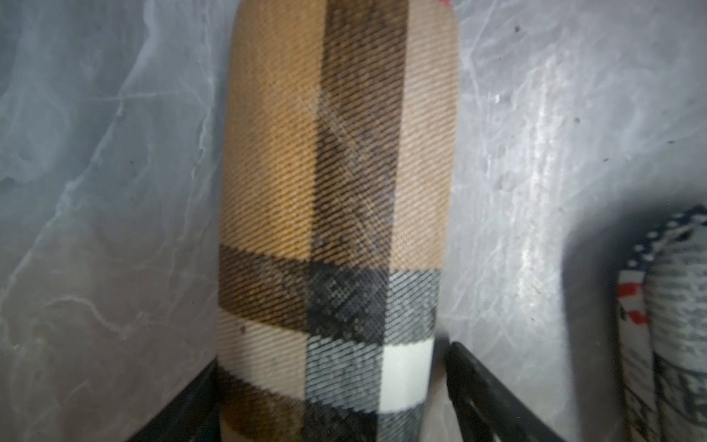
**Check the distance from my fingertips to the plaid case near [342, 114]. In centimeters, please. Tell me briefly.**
The plaid case is 8.2 centimeters away.

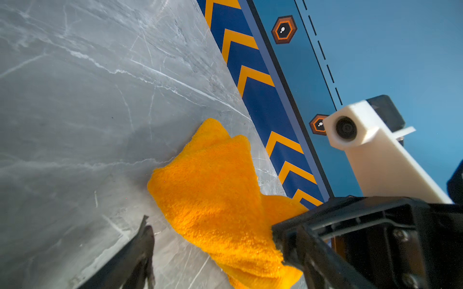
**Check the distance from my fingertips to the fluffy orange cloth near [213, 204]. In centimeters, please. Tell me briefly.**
The fluffy orange cloth is 4.1 centimeters away.

